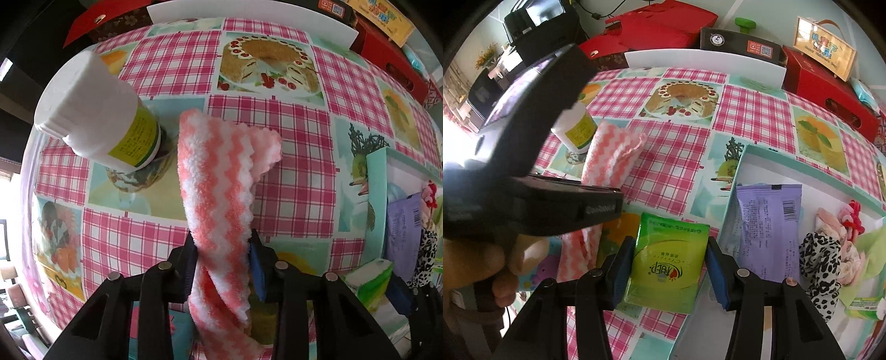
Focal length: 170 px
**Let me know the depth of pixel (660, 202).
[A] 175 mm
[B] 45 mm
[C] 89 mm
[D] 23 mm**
[A]

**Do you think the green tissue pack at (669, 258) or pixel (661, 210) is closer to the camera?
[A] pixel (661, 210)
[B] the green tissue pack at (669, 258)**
[B]

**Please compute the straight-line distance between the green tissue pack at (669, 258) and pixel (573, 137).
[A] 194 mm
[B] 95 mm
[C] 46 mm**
[A]

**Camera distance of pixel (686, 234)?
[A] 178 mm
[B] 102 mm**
[B]

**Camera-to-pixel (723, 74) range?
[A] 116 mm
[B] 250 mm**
[B]

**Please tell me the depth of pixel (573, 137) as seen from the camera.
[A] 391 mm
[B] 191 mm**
[B]

